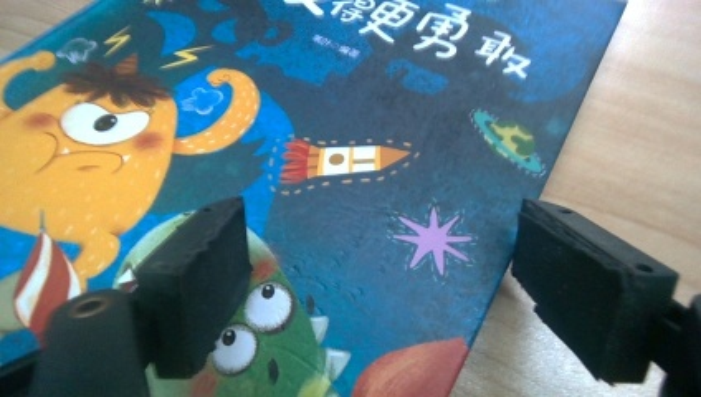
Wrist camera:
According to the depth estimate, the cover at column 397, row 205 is eleven centimetres from the camera.
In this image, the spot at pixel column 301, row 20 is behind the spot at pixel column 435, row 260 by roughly six centimetres.
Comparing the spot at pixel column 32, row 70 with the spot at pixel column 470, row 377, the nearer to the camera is the spot at pixel column 470, row 377.
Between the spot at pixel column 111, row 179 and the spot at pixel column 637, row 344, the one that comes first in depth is the spot at pixel column 637, row 344.
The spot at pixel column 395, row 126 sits thirteen centimetres from the camera.
